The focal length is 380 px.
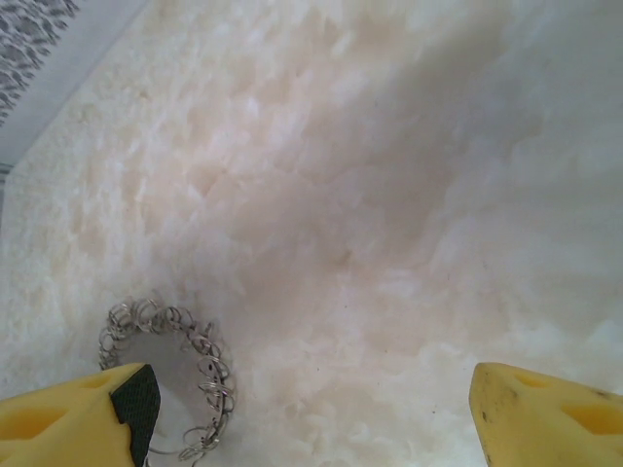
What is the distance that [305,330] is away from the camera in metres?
0.218

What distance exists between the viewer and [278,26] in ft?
0.888

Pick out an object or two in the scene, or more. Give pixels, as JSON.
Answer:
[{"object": "keyring", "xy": [185, 359]}]

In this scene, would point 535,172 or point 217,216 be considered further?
point 217,216

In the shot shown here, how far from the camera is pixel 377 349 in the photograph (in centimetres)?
18.9

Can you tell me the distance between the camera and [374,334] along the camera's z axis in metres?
0.191

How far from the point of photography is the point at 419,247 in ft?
0.599

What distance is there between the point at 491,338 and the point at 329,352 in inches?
3.29

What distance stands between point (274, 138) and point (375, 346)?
0.150 meters

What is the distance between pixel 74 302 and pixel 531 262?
1.512 feet

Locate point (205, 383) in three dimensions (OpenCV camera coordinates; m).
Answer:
(-0.074, 0.102, 0.265)

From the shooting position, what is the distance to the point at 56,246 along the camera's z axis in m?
0.492

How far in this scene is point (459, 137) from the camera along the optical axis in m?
0.177

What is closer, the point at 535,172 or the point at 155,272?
the point at 535,172

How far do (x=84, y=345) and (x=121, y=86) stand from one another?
0.291 m

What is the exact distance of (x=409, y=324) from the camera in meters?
0.180

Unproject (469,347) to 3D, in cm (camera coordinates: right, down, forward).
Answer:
(6.7, 4.7, 16.2)

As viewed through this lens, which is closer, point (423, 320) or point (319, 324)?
point (423, 320)
